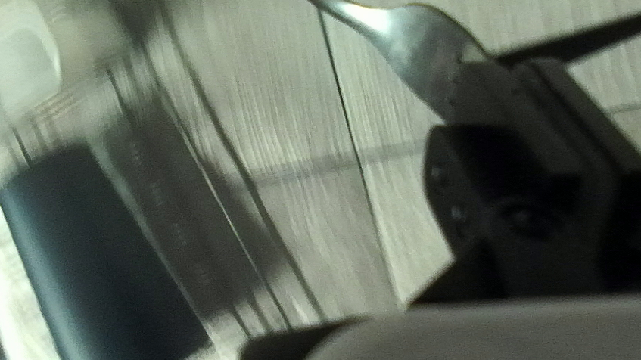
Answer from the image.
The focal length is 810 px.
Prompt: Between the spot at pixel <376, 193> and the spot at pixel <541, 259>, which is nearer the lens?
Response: the spot at pixel <541, 259>

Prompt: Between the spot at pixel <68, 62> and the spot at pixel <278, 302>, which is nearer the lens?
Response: the spot at pixel <68, 62>

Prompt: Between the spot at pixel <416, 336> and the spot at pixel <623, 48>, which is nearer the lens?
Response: the spot at pixel <416, 336>

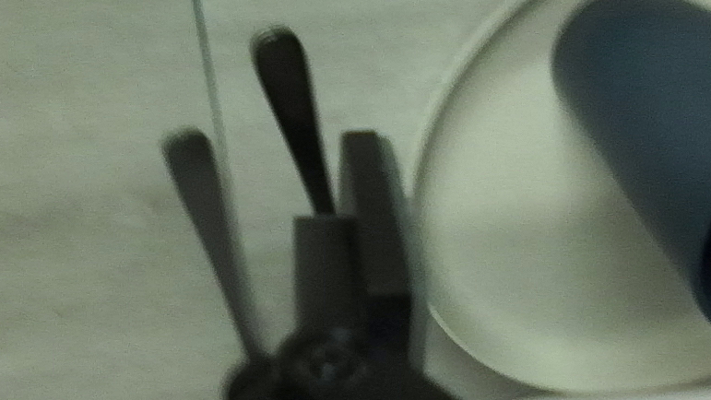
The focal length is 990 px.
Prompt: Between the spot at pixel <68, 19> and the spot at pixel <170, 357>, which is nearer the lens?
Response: the spot at pixel <68, 19>

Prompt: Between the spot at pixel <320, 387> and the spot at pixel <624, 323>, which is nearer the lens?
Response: the spot at pixel <320, 387>

